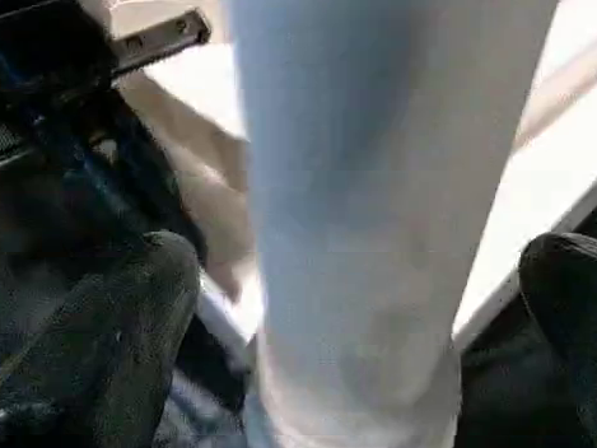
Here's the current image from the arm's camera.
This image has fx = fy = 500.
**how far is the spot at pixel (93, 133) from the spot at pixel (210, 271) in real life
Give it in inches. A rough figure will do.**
Roughly 3 in

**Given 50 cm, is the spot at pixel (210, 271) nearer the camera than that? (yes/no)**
Yes

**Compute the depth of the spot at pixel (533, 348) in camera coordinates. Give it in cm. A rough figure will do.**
Roughly 20 cm

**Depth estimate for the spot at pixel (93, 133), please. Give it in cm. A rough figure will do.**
Roughly 21 cm

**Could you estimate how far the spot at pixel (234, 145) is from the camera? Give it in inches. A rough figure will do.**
Roughly 11 in

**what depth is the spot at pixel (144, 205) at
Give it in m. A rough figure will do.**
Roughly 0.22 m

